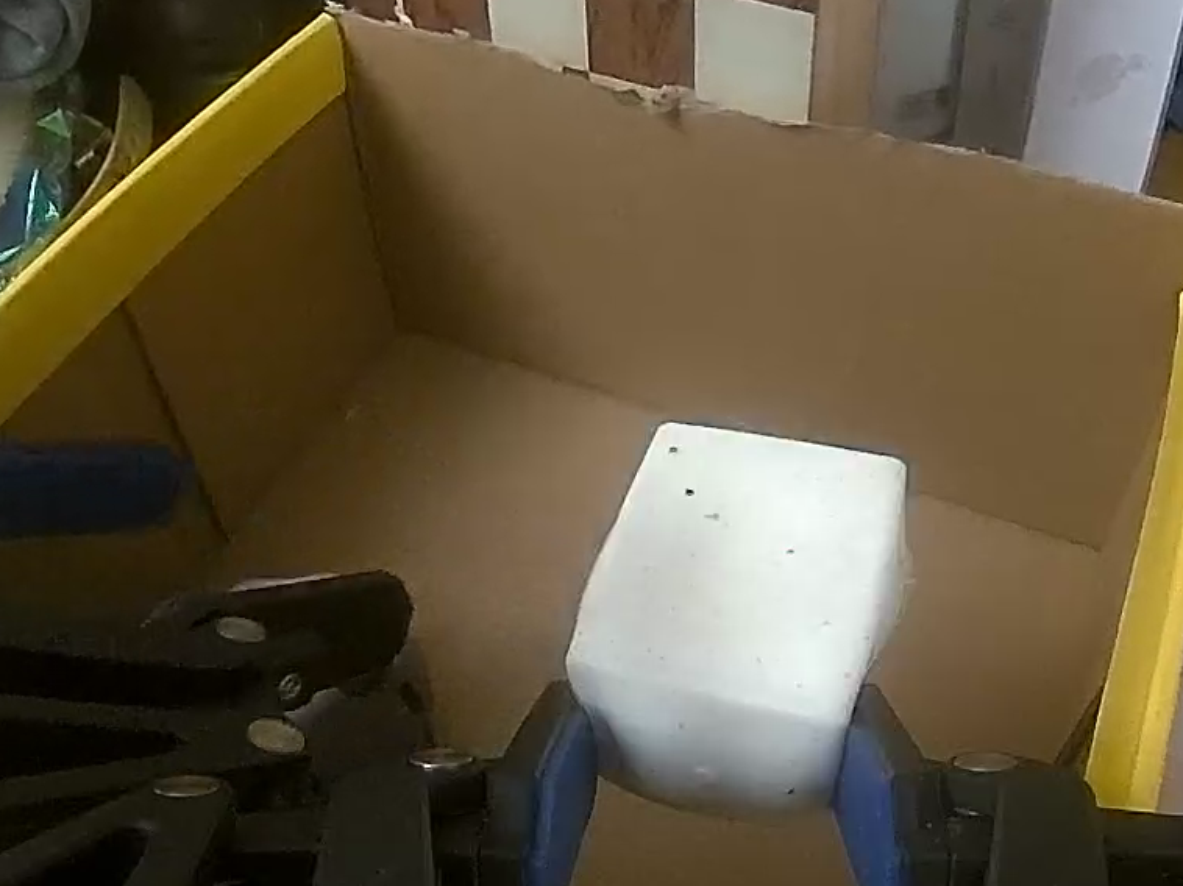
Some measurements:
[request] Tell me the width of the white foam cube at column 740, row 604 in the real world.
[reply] 3.7 cm
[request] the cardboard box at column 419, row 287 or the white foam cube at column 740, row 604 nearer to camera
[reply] The white foam cube
